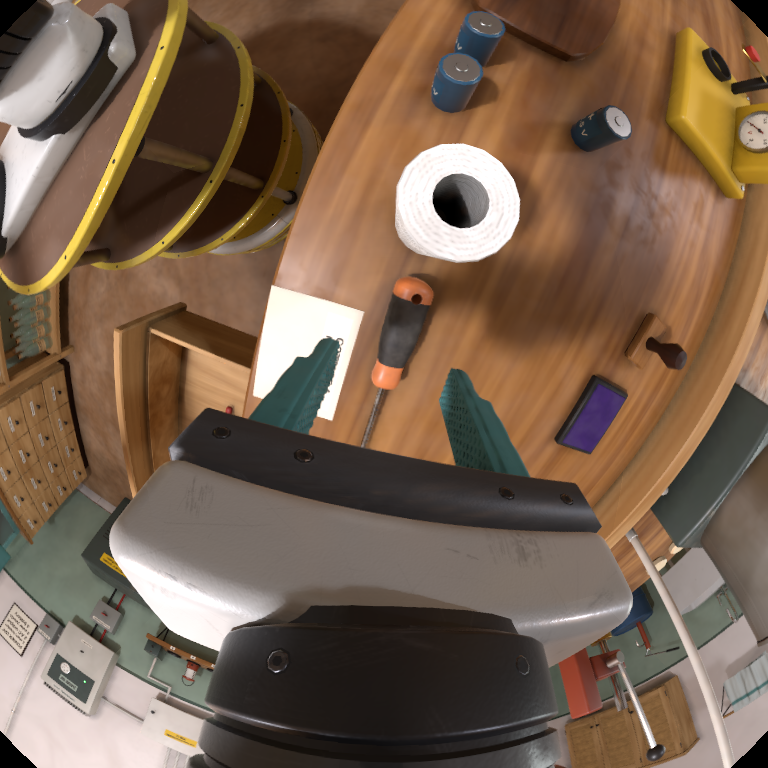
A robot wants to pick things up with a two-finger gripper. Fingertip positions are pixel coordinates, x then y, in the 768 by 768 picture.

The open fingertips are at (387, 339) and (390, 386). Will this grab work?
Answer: No

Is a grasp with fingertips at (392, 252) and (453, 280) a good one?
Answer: No

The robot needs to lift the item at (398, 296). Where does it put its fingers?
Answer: [[369, 323], [428, 340]]

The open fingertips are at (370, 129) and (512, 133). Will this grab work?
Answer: No

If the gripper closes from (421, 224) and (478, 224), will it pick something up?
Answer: No

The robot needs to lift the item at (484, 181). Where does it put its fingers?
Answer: [[403, 153], [492, 266]]

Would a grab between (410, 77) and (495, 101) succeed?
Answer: Yes

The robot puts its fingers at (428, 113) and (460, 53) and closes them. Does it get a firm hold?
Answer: Yes

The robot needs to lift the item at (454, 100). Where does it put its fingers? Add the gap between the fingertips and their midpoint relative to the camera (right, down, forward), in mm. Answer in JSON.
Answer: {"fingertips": [[421, 74], [486, 97]], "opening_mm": 54, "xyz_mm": [56, -236, 160]}

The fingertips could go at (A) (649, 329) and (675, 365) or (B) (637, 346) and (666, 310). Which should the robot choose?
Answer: A

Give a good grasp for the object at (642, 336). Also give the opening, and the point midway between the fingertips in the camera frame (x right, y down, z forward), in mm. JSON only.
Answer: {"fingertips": [[647, 367], [675, 334]], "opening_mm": 53, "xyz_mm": [291, -35, 233]}

